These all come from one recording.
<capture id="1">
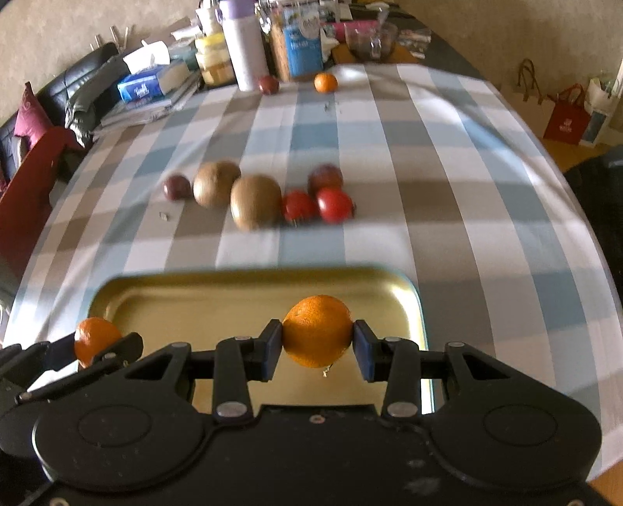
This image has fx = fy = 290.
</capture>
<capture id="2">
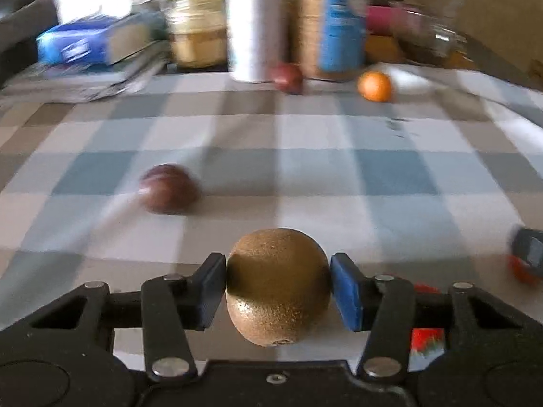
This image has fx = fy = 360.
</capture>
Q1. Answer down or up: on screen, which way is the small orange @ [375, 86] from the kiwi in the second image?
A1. Up

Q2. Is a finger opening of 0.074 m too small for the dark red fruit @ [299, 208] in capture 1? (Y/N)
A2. N

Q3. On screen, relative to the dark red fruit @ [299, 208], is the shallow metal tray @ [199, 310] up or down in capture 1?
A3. Down

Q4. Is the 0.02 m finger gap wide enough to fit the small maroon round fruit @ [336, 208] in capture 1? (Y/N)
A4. N

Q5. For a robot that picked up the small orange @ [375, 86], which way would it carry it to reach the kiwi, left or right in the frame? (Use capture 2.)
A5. Left

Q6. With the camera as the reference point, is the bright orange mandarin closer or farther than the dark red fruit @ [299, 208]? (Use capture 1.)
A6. Closer

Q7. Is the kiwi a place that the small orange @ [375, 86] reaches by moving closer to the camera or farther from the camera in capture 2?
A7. Closer

